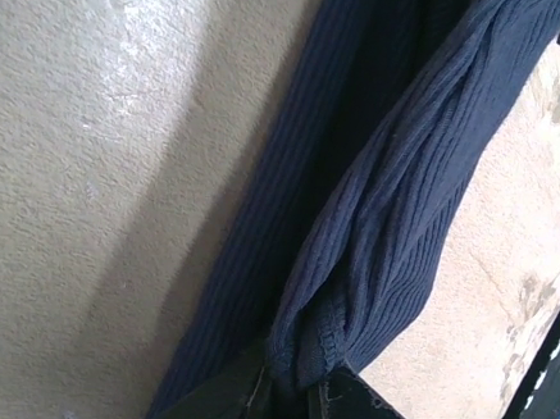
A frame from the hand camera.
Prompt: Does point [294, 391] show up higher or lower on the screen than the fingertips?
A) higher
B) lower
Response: B

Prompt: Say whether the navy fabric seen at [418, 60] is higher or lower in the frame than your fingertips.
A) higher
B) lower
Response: A

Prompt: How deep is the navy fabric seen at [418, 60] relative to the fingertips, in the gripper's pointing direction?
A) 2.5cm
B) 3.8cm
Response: B

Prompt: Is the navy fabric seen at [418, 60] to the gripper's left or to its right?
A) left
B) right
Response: B

